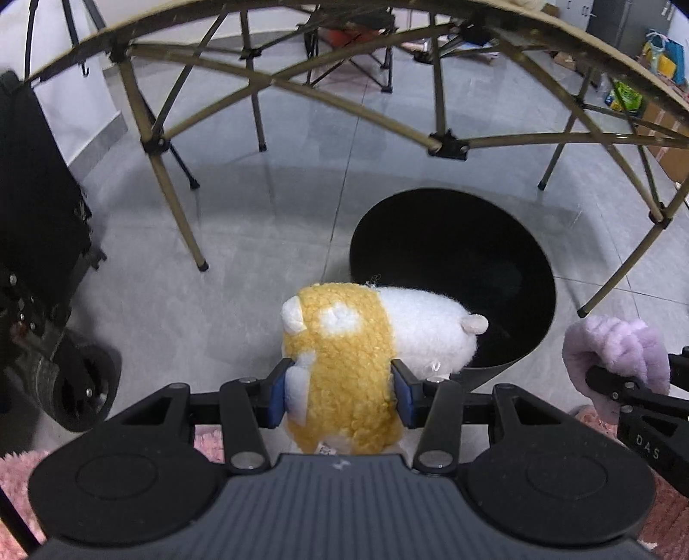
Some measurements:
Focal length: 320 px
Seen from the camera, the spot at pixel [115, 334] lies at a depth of 537 mm.
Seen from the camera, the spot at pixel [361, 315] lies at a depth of 154 mm.
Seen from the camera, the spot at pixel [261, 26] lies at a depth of 1401 mm.
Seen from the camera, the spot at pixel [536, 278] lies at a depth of 314 mm.
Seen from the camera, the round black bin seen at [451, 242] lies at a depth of 413 mm.
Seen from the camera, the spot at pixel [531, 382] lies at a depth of 500 mm.
